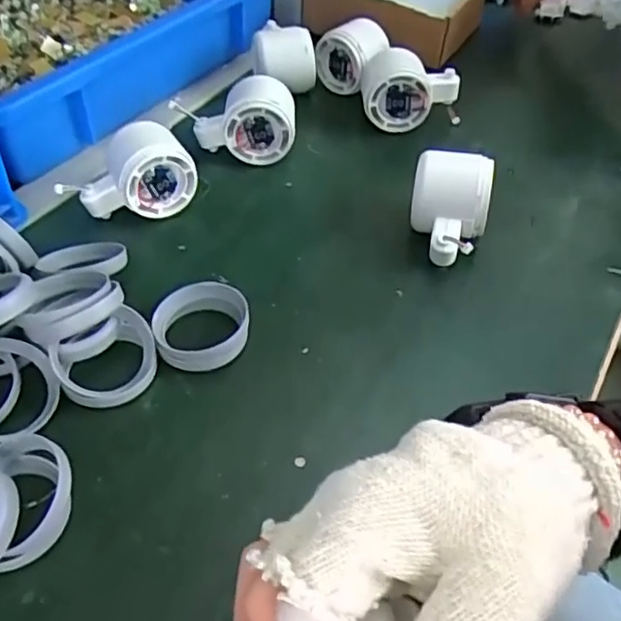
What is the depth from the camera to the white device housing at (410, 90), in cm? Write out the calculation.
Edges: (360, 90), (459, 90)
Physical span across the view: about 8.9 cm
Span in the image = 459 - 360 = 99 px
Focal length: about 650 px
Depth = focal length * physical span / span in the image = 650 * 8.9 / 99 = 58.4 cm
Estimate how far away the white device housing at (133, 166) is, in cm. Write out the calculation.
Edges: (55, 184), (198, 183)
Physical span across the view: about 10.9 cm
Span in the image = sqrt((198 - 55)^2 + (184 - 183)^2) = 143 px
Depth = focal length * physical span / span in the image = 650 * 10.9 / 143 = 49.5 cm
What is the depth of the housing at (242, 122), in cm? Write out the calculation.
Edges: (169, 107), (295, 107)
Physical span across the view: about 10.7 cm
Span in the image = 295 - 169 = 126 px
Depth = focal length * physical span / span in the image = 650 * 10.7 / 126 = 55.2 cm
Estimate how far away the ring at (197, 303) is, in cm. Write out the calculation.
Edges: (150, 325), (249, 325)
Physical span across the view: about 6.2 cm
Span in the image = 249 - 150 = 99 px
Depth = focal length * physical span / span in the image = 650 * 6.2 / 99 = 40.7 cm
